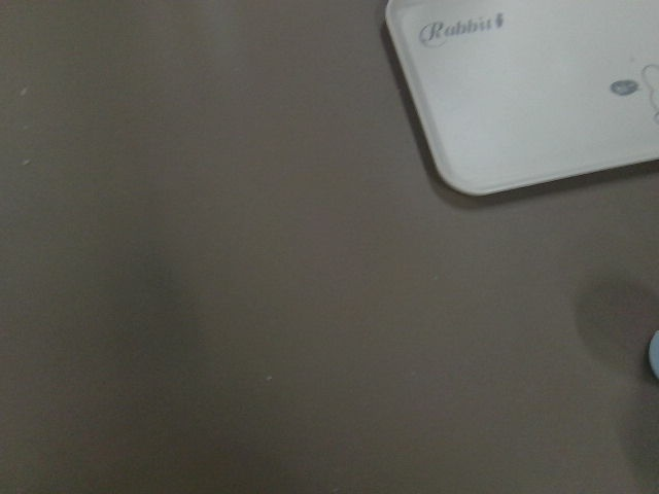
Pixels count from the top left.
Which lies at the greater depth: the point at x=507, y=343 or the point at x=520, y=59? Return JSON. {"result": "point at x=520, y=59"}
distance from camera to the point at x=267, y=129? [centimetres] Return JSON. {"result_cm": 42}
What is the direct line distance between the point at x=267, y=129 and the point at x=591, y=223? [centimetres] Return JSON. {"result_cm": 29}
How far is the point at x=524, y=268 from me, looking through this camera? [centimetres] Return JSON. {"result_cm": 39}
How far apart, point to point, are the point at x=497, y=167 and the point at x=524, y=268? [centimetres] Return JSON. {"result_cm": 9}
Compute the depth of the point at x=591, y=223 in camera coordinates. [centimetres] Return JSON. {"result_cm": 41}
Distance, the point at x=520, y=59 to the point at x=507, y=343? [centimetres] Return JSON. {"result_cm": 27}
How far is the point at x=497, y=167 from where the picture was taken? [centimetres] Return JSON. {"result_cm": 42}
